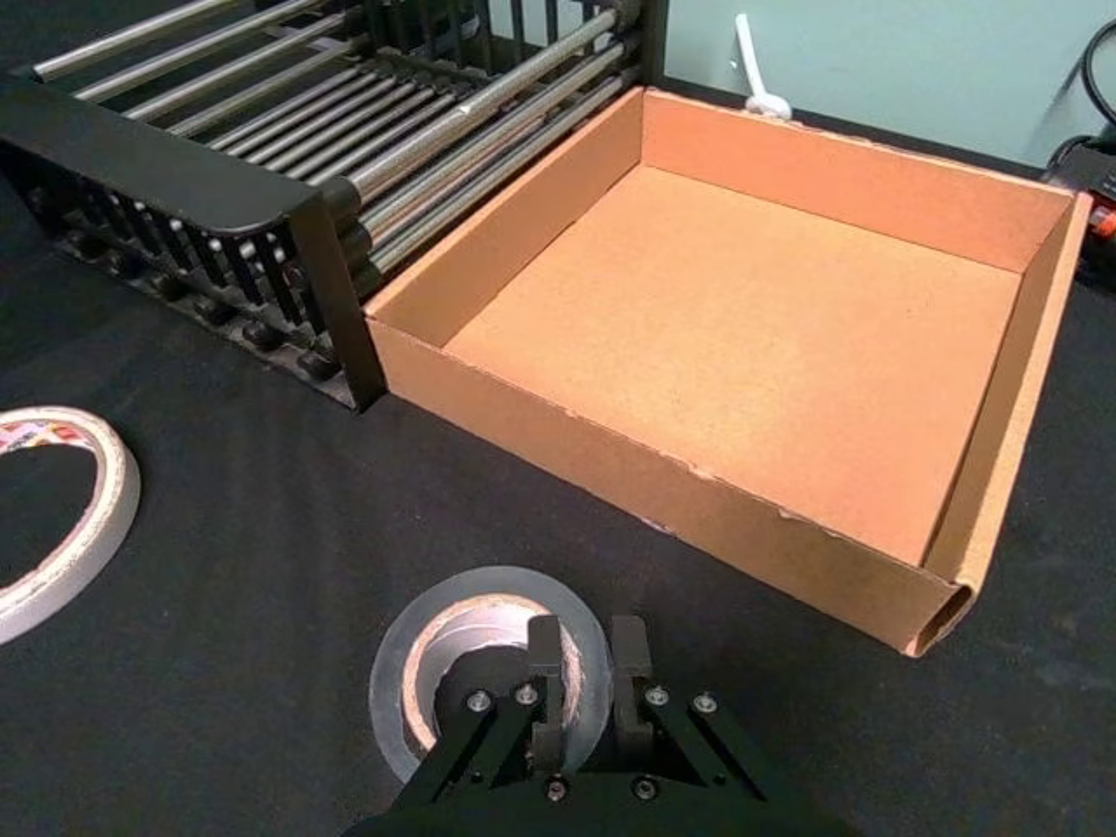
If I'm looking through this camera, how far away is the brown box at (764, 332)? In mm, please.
280
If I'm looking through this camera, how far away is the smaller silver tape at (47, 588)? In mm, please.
206
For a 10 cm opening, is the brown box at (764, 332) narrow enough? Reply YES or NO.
NO
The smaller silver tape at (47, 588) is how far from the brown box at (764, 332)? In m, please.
0.264
